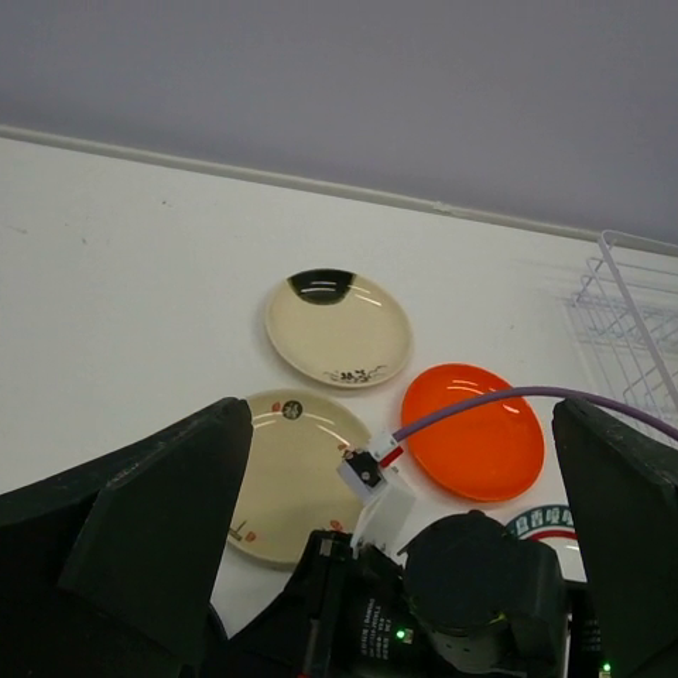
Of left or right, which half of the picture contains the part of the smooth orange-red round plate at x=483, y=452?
right
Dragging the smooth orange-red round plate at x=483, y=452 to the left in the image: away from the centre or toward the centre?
toward the centre
